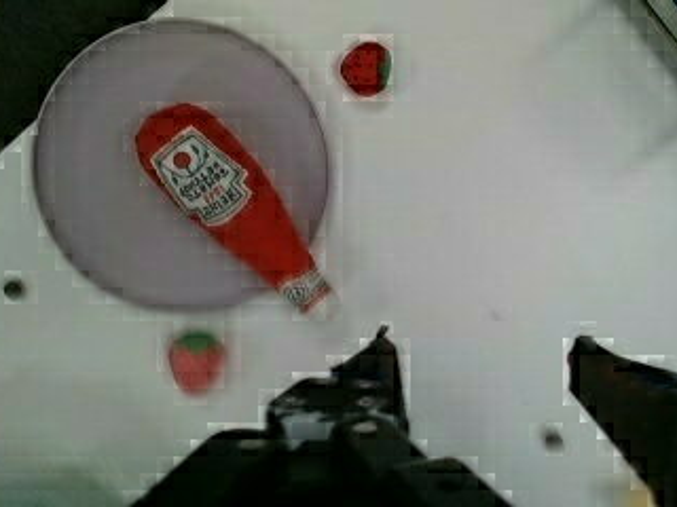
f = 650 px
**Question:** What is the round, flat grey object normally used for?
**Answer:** Serving or holding food

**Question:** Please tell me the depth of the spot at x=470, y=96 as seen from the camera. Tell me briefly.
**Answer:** 21.9 inches, roughly.

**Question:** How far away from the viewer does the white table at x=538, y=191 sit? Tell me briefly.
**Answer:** It's about 22.0 inches away.

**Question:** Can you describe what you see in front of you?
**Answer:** I see a red ketchup bottle lying on a round grey plate on a white surface, with two strawberries nearby and my black gripper fingers at the bottom and right.

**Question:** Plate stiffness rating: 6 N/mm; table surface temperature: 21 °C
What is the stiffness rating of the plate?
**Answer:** 6 N/mm

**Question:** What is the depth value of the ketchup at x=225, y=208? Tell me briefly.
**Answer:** The camera is 20.2 inches from the ketchup at x=225, y=208.

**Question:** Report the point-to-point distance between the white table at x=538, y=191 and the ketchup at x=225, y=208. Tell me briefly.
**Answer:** roughly 10.5 inches

